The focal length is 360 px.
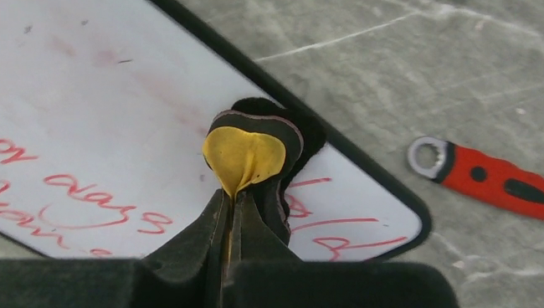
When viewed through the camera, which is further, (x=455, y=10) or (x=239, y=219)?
(x=455, y=10)

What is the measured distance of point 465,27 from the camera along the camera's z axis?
0.999 ft

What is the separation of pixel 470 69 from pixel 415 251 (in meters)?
0.154

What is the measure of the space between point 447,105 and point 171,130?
23.4cm

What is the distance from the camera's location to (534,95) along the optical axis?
0.308m

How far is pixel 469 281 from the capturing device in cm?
30.2

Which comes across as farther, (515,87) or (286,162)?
(515,87)

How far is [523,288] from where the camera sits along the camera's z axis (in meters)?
0.305

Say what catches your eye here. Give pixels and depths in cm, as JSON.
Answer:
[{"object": "red-handled wrench", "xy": [502, 184], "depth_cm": 28.9}, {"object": "whiteboard", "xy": [54, 79], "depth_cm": 15.4}, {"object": "yellow-black eraser", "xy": [247, 155], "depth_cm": 13.0}]

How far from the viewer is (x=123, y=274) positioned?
3.2cm

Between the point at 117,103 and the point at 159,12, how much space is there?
51 mm

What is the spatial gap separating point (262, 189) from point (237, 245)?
48 millimetres

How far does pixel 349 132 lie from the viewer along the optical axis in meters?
0.295

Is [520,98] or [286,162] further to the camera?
[520,98]

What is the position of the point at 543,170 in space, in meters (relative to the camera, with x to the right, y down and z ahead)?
(0.220, 0.013, 0.308)

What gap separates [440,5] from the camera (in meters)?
0.303

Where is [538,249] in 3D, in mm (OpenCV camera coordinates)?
(216, 77, 307)

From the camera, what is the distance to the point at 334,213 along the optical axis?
18.3cm
